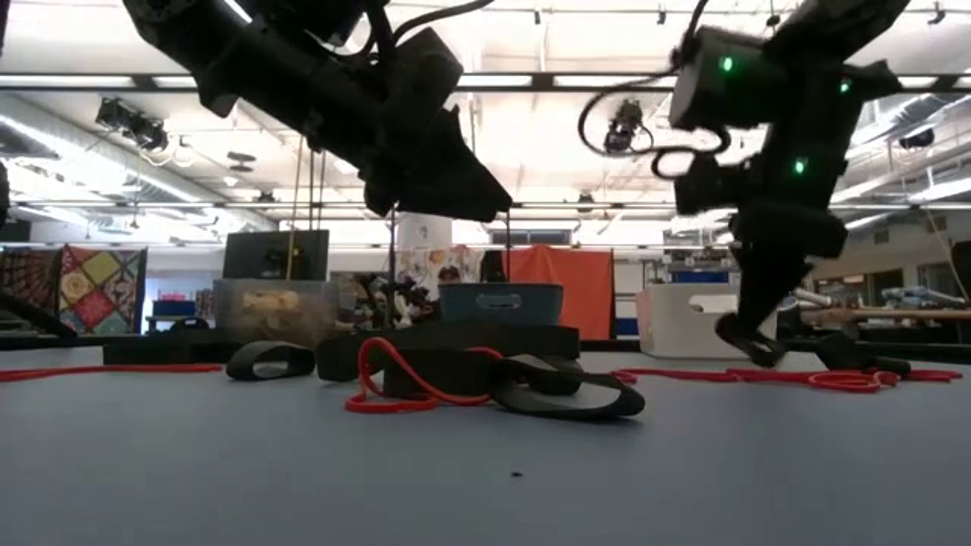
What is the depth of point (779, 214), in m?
0.31
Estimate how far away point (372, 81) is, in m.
0.34
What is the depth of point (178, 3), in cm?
31.3
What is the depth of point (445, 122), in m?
0.31
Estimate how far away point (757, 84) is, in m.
0.35
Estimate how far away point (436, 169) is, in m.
0.33
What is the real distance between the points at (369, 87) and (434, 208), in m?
0.10
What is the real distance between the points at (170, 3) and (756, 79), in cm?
39.3
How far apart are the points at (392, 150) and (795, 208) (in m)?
0.25
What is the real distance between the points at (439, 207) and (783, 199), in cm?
25.5
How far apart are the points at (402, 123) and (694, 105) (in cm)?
22.6
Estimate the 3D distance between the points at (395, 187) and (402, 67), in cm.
8.8
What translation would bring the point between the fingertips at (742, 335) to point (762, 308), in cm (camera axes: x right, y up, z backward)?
0.6, 2.3, 1.8
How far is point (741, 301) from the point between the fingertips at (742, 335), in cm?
3.2
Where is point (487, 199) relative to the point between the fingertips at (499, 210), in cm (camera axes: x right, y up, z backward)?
-0.9, 0.3, 3.1
